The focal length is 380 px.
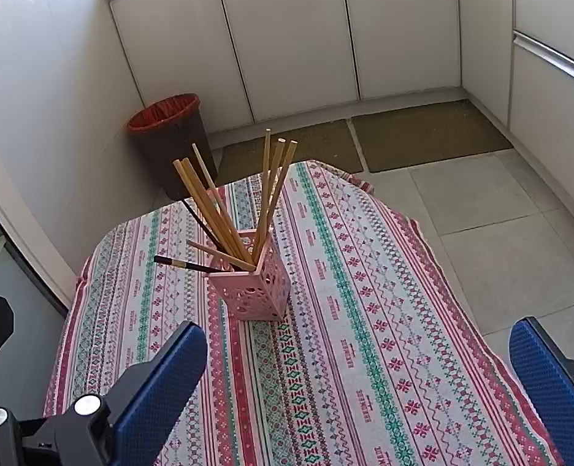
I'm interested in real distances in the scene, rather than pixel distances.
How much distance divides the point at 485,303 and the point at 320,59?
3.193 feet

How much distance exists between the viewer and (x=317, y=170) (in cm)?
71.3

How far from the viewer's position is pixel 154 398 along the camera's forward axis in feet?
0.280

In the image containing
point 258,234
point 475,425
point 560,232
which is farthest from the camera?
point 560,232

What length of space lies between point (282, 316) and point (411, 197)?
643mm

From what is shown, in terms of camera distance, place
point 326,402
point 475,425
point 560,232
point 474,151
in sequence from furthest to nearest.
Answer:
point 474,151 → point 560,232 → point 326,402 → point 475,425

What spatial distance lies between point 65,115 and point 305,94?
839mm

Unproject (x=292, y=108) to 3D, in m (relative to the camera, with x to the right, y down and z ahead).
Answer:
(0.010, -0.461, 1.362)

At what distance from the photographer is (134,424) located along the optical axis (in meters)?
0.075

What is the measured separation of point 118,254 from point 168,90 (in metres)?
0.822

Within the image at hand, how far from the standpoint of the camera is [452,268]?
78.5 cm

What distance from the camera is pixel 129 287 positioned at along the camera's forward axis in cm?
62.0

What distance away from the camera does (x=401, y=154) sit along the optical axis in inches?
45.65

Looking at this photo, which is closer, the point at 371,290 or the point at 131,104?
the point at 371,290

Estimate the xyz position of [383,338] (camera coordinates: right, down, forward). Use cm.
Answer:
(11.2, 12.7, 43.1)

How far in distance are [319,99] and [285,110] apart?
136 millimetres

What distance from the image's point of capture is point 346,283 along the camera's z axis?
1.665 feet

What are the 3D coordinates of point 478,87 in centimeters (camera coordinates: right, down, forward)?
(65.1, -51.2, 112.7)

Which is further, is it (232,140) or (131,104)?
(232,140)

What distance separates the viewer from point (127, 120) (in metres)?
1.190

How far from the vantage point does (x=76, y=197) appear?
0.868 m

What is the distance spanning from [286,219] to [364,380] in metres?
0.319

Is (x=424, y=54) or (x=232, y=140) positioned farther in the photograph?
(x=232, y=140)
